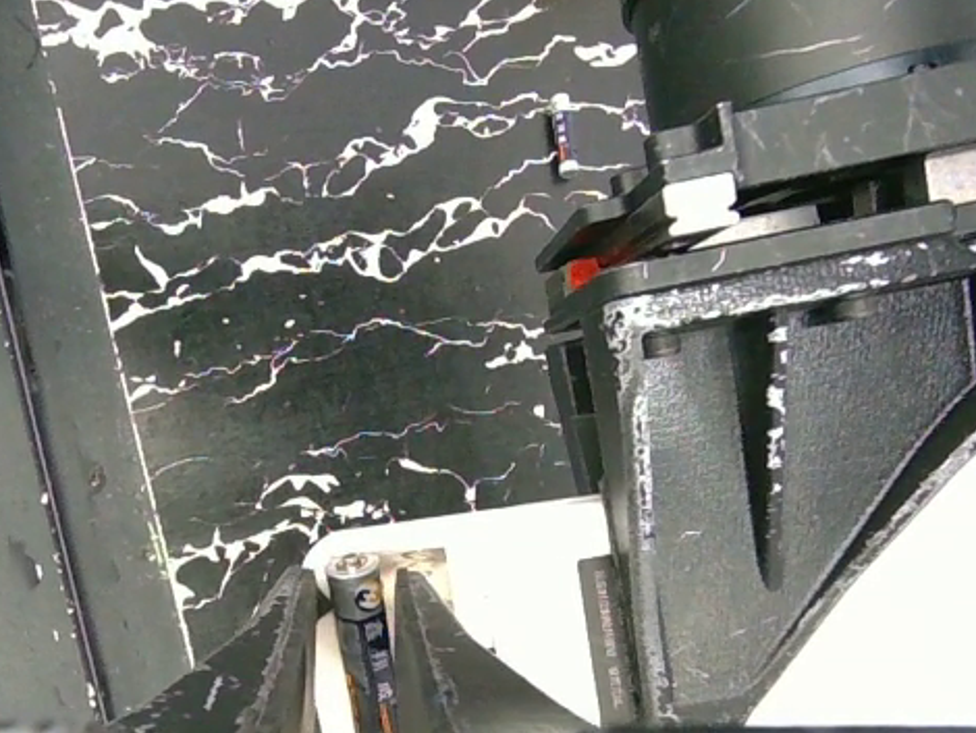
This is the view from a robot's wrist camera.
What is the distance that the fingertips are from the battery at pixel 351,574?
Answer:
Roughly 0.7 cm.
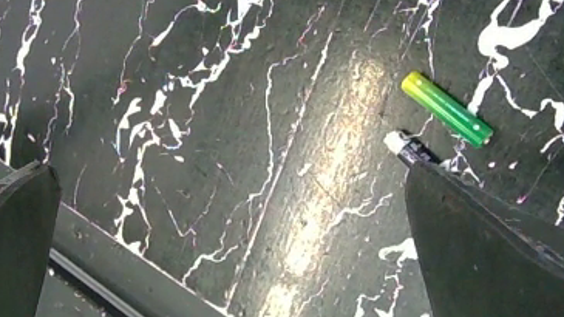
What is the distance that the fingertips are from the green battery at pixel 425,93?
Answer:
Roughly 14.4 cm.
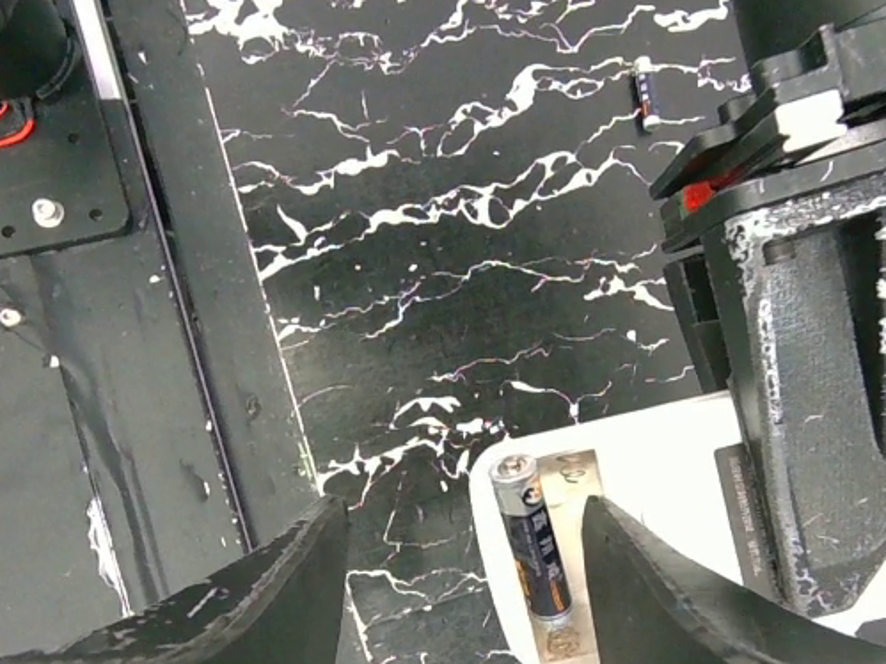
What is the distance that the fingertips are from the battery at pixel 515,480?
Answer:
Roughly 1.5 cm.
